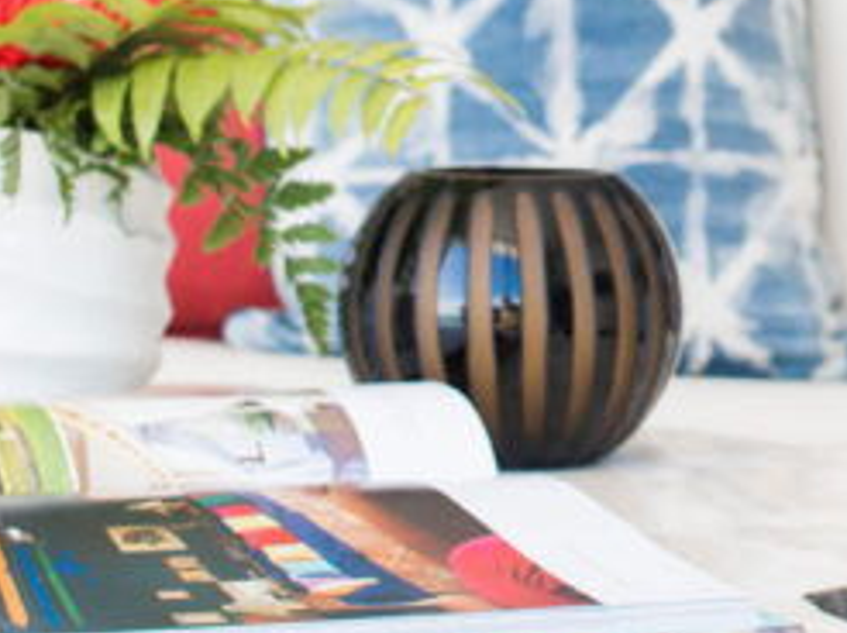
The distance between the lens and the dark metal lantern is 1.27 m.
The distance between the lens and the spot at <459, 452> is 1.22 m.
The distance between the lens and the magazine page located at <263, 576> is 1.06 m.
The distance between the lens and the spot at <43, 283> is 1.32 m.
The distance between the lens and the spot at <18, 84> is 1.31 m.
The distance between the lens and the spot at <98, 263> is 1.33 m.
